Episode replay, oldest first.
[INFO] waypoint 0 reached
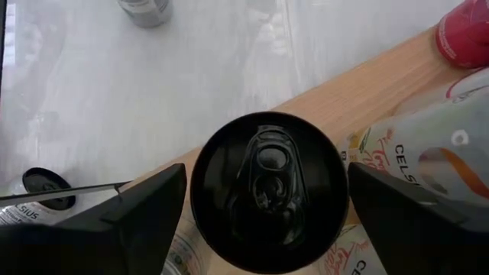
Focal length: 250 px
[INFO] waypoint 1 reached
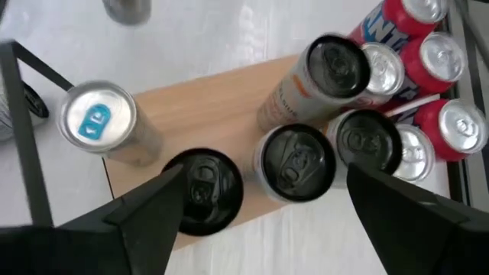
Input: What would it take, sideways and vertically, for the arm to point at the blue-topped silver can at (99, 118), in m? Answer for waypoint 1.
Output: left 0.114 / up 0.006
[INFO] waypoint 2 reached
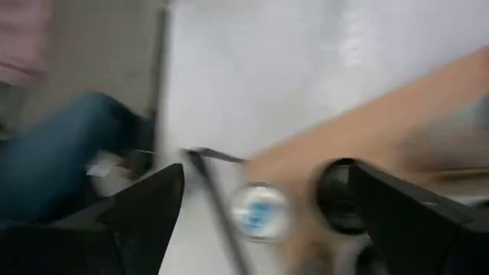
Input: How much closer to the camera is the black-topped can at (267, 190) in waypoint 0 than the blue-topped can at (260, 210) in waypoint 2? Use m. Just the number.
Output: 0.115
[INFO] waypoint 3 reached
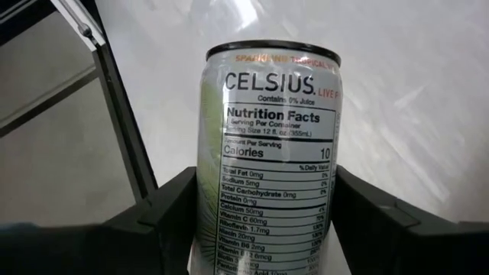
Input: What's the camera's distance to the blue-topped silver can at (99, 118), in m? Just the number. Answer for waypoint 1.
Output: 0.177
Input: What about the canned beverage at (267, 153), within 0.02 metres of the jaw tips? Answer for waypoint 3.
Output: Nope.
